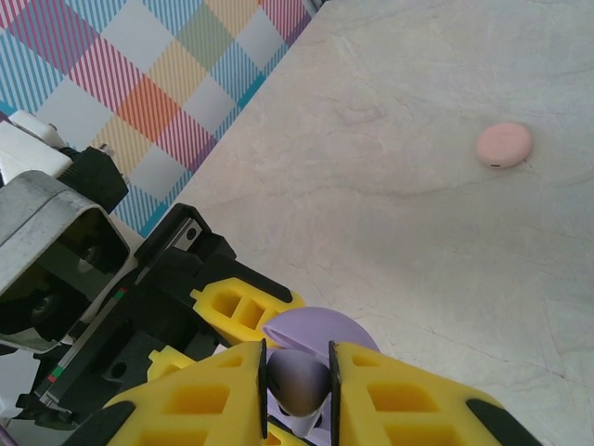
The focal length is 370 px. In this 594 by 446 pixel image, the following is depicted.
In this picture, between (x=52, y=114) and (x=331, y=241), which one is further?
(x=52, y=114)

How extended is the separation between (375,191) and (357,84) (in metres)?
0.212

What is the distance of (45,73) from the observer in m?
0.557

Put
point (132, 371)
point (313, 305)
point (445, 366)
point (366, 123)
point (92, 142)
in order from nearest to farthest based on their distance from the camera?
point (132, 371) → point (445, 366) → point (313, 305) → point (366, 123) → point (92, 142)

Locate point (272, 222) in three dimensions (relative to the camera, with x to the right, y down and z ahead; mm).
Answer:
(-29, -2, 517)

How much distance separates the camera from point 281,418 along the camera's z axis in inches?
4.75

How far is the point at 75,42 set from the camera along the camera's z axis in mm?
566

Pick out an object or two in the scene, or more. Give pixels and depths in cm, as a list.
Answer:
- pink case [503,143]: 36.2 cm

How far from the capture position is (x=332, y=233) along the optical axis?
448 millimetres

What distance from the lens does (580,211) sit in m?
0.309

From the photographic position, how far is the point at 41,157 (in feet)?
0.367

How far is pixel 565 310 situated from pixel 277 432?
10.68 inches

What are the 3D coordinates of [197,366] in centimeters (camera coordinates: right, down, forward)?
(-2.0, 3.0, 7.6)

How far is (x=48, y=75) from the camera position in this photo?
560 millimetres

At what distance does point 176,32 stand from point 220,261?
2.106 feet

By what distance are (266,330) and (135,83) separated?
0.646m

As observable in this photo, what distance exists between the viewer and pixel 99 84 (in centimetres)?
60.6

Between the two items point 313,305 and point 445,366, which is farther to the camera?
point 313,305
